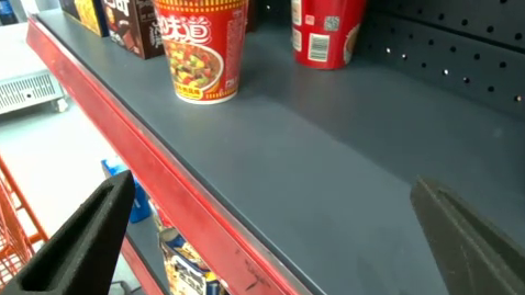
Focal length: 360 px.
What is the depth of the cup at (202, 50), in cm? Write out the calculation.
Actual span ≈ 7.8 cm
Edges: (165, 50), (242, 50)
Span in the image = 242 − 165 = 77 px
Distance from the camera = focal length × actual span / span in the image = 360 × 7.8 / 77 = 36.5 cm
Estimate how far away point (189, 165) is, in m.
0.315
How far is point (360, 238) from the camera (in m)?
0.256
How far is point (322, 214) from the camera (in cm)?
27.3
